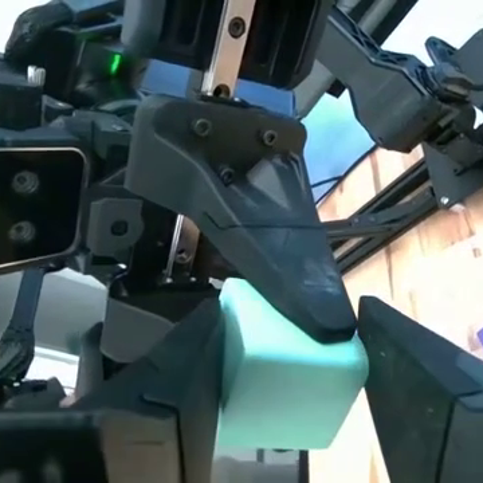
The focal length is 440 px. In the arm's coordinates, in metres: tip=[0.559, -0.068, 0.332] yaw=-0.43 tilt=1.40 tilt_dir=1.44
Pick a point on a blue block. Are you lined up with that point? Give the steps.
Blue block: at (295, 377)
Where the gripper would land if lowered straight down: (291, 317)
Gap right in the image ≈ 0.003 m
Gap up in the image ≈ -0.021 m
Image right, in the arm's axes = (cos(yaw), sin(yaw)) = (cos(-0.43), sin(-0.43)) = (0.909, -0.417)
Image up, in the arm's axes = (-sin(yaw), cos(yaw)) = (0.417, 0.909)
Move = gap right × image right + gap up × image up = 0.003 × (0.909, -0.417) + (-0.021) × (0.417, 0.909) = (-0.006, -0.020) m
Goal = tip + move = (0.559, -0.068) + (-0.006, -0.020) = (0.553, -0.088) m
Length of the move = √((-0.006)² + (-0.020)²) = 0.021 m
Lined up (within 0.02 m)? 0.021 ≥ 0.02, so no
